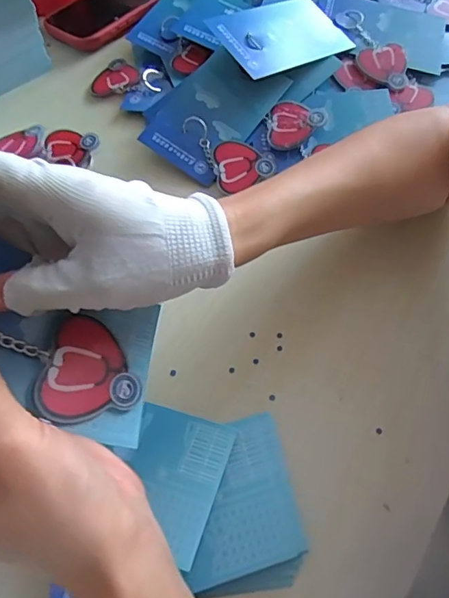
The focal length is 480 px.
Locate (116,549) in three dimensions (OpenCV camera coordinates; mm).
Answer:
(-39, 92, 195)

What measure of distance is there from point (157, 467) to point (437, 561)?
215mm

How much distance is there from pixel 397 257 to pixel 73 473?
28.0cm

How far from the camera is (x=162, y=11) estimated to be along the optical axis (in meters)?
0.498

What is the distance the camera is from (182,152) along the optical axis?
42.3 cm

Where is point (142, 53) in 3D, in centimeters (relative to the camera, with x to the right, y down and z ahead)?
(-8.4, -26.0, 48.8)

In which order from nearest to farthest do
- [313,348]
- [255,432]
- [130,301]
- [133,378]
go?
1. [130,301]
2. [133,378]
3. [255,432]
4. [313,348]

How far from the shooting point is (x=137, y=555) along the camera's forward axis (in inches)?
7.93

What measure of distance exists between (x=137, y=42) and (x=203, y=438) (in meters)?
0.410

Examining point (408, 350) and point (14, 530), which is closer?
point (14, 530)

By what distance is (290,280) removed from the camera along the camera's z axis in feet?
1.193

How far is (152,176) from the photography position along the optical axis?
42.5 cm

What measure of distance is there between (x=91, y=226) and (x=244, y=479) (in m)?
0.183

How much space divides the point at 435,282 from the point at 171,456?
23.2cm

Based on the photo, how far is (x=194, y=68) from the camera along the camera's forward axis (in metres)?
0.467

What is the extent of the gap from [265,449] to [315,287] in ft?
0.403

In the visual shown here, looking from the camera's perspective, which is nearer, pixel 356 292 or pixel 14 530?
pixel 14 530

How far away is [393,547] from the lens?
0.956ft

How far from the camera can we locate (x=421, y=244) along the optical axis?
14.66 inches

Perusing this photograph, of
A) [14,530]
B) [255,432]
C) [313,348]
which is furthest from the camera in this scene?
[313,348]

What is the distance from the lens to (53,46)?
532 millimetres

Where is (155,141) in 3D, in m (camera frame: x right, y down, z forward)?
(-0.060, -0.144, 0.426)

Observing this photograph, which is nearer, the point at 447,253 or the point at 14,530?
the point at 14,530
